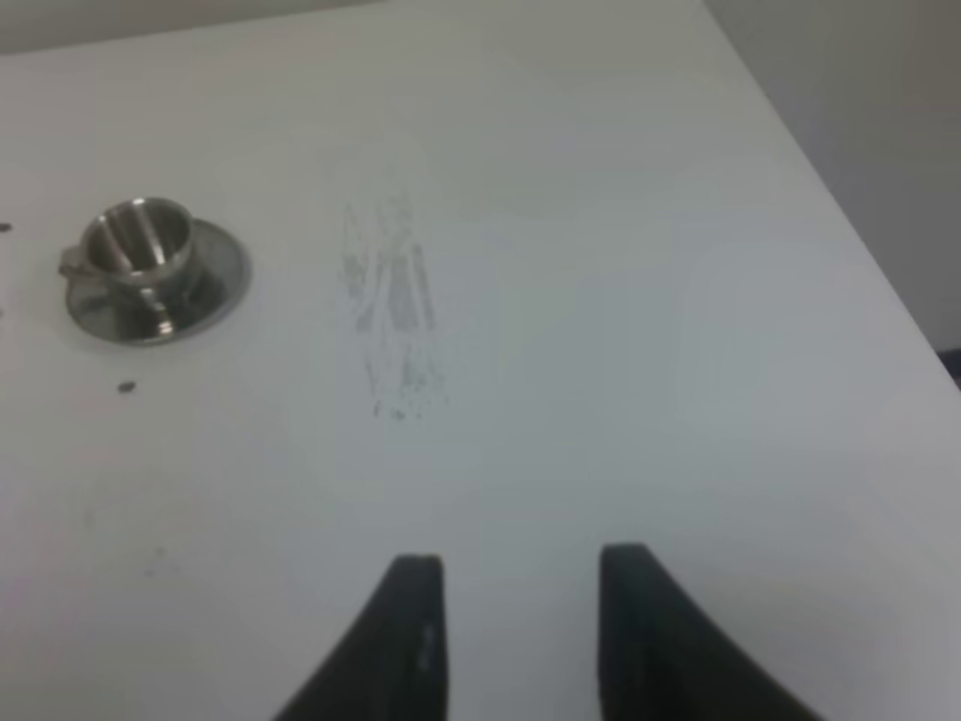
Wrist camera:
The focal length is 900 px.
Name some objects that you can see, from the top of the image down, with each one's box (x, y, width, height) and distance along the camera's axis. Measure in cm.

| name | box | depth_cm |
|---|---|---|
| metal cup | [60, 198, 144, 114] | 47.9 |
| metal saucer | [66, 219, 185, 126] | 48.6 |

